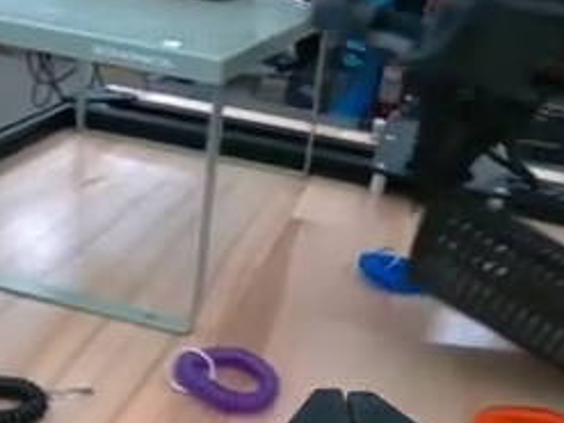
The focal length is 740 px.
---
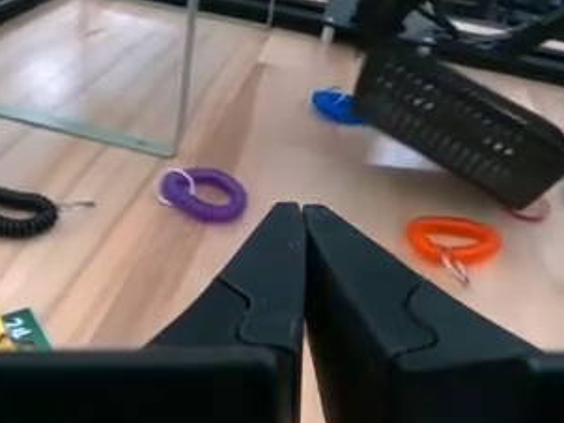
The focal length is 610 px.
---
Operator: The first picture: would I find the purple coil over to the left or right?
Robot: left
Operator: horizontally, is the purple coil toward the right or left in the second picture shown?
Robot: left
